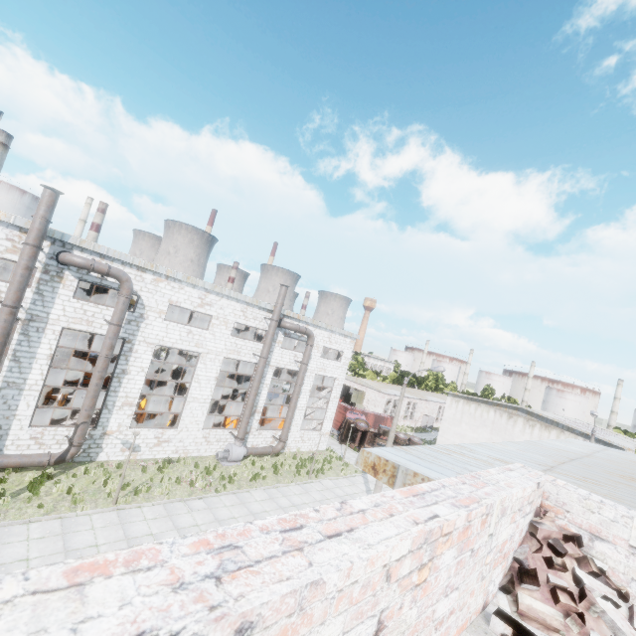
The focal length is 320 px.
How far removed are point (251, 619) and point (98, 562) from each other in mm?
401

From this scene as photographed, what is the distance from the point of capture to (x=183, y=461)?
1994cm

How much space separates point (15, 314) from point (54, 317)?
1812mm

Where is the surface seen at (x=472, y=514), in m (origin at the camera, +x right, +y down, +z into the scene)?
(0.86, 1.09, 1.77)

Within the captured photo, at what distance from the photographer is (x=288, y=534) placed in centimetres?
110

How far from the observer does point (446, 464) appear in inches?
198

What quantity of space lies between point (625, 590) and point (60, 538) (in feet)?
54.1

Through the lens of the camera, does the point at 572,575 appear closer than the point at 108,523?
Yes

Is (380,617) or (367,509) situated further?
(367,509)

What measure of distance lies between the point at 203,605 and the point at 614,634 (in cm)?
311

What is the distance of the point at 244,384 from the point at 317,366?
1607 centimetres

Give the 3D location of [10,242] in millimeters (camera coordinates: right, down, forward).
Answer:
(-13790, -3364, 14258)

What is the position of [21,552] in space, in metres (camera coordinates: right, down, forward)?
(-10.17, 8.03, 10.91)

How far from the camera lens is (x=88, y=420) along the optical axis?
16109 mm

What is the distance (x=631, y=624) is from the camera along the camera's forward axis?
2.27m

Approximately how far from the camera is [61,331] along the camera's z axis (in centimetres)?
1598

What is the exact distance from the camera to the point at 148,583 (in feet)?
2.50

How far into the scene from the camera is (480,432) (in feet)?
121

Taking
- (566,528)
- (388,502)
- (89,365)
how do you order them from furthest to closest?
(89,365) → (566,528) → (388,502)

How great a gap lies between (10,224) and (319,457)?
80.8ft

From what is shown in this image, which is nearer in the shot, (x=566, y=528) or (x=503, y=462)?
(x=566, y=528)

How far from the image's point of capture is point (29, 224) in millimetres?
14406

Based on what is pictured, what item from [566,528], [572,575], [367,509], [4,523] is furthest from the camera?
[4,523]
